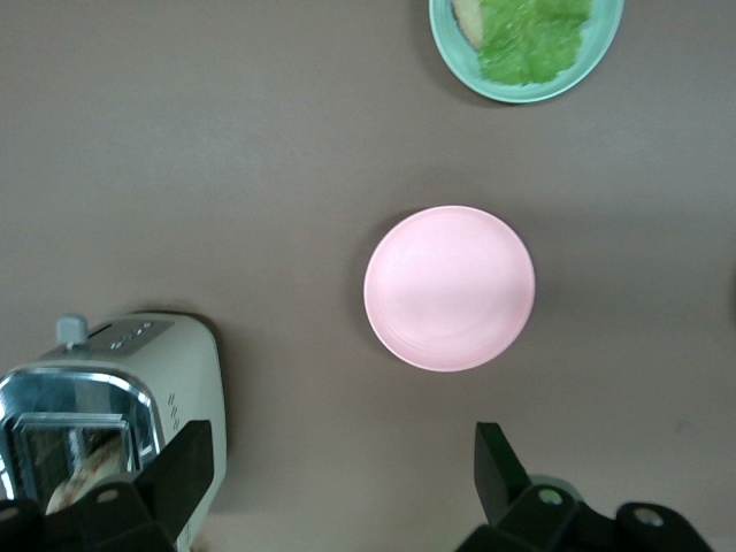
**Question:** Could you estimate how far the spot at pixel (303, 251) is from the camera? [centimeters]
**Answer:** 53.3

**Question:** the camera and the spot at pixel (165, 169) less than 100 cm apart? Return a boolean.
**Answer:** true

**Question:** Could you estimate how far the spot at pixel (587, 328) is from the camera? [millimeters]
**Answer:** 555

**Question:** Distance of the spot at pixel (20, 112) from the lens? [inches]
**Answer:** 19.5

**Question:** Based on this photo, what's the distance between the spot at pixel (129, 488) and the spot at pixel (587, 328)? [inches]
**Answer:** 21.8

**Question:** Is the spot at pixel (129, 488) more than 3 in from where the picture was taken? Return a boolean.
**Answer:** true

